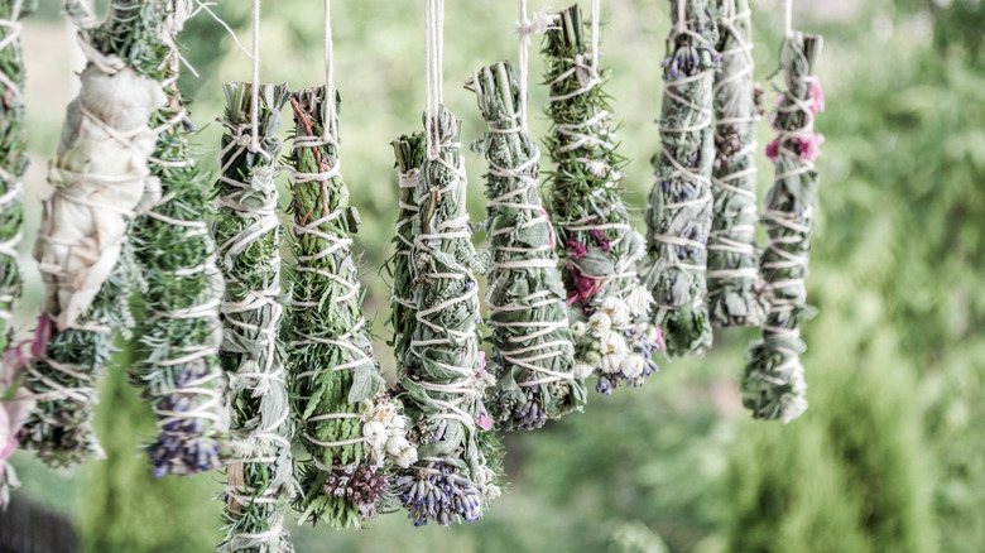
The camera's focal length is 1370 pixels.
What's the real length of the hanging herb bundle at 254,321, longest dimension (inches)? 8.2 in
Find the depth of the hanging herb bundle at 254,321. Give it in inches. 24.0 in
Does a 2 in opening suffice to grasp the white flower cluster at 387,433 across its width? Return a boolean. true
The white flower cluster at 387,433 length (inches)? 1.4 in
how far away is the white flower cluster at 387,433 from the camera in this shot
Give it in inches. 24.7 in
